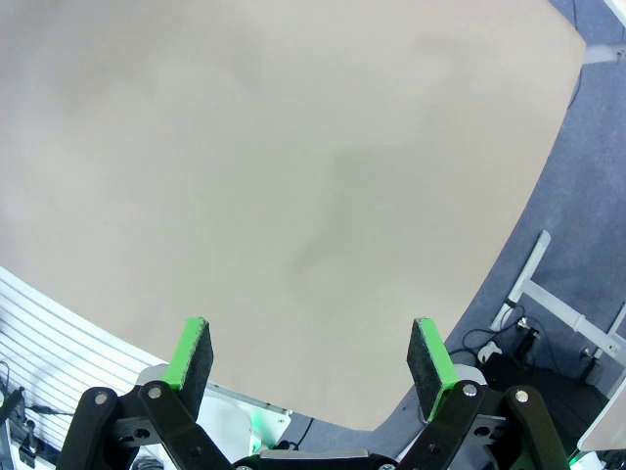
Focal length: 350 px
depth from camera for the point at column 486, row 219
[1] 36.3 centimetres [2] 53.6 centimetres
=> 1
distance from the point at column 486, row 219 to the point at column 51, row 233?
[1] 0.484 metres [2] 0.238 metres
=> 1
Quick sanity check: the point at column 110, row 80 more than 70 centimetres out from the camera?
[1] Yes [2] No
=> 2
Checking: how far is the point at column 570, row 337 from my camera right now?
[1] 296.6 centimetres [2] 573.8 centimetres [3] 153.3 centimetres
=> 3
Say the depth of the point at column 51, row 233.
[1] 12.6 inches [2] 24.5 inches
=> 1
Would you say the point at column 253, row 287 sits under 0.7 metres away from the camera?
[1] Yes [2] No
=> 1
